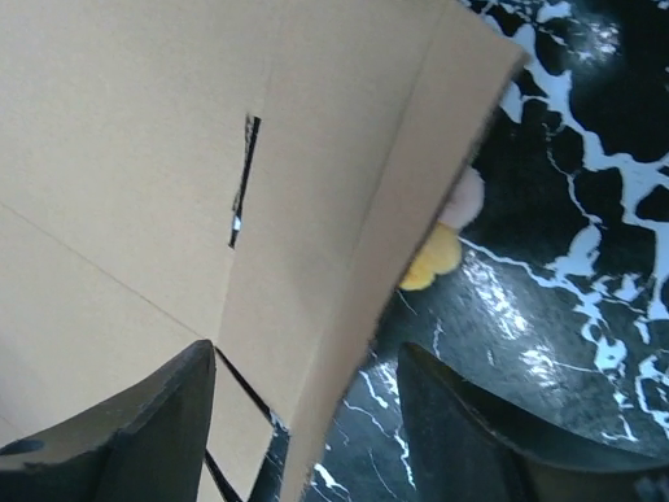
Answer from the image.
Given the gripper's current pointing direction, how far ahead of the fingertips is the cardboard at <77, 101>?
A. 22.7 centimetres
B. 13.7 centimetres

B

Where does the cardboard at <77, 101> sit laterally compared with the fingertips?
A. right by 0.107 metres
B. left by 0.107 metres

B

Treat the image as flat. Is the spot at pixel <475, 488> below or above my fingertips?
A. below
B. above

A

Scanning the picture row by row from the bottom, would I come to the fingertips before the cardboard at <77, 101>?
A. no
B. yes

B

